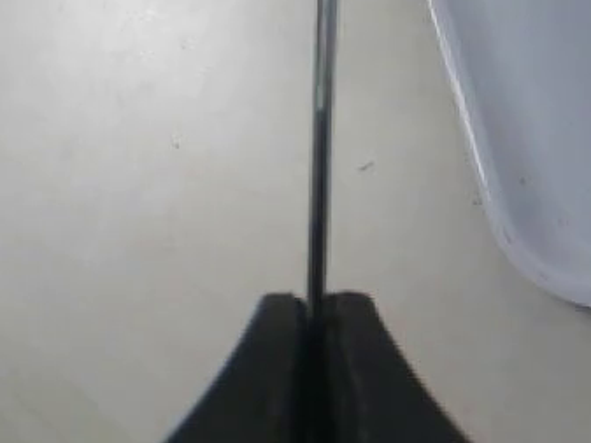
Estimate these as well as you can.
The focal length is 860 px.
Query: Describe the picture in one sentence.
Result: A dark gripper holds a thin, shiny metal rod over a pale, speckled surface, with part of a whitish tray-like object at the right.
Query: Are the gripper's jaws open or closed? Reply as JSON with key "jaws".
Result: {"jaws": "closed"}
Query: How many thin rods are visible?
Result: Just one
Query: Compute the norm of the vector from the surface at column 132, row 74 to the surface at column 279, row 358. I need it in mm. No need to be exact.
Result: 255 millimeters
